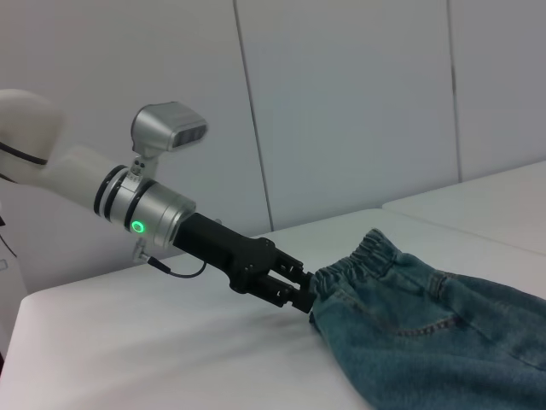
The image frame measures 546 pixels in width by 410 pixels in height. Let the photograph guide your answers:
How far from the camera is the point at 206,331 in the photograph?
1.699 feet

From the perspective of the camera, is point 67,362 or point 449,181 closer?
point 67,362

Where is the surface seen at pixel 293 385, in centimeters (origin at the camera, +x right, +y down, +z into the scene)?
(1.2, 13.7, 39.8)

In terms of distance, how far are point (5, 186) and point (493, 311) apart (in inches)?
24.67

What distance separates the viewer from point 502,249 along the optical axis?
23.93 inches

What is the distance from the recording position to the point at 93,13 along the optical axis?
694 mm

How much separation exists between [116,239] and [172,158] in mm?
148

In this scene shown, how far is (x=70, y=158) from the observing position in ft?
1.49

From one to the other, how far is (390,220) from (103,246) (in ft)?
1.43

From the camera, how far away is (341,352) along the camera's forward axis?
0.42m

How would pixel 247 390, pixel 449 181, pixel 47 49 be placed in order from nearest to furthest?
pixel 247 390 < pixel 47 49 < pixel 449 181

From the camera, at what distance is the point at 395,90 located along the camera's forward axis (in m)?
0.86

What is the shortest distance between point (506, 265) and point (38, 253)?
0.62m

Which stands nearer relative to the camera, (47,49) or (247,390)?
(247,390)

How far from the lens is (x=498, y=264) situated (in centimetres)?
56.6

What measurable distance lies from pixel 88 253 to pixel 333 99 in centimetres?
44.6

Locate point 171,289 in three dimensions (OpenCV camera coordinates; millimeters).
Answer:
(-138, 106, 663)

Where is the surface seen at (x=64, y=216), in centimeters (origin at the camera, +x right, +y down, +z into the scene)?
(-30.7, 1.5, 74.7)

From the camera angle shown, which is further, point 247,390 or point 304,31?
point 304,31

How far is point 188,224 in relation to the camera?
1.527 ft

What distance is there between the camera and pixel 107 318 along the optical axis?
1.974 ft

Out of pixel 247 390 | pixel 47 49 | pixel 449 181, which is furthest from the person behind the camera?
pixel 449 181

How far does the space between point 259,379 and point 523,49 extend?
78.7cm
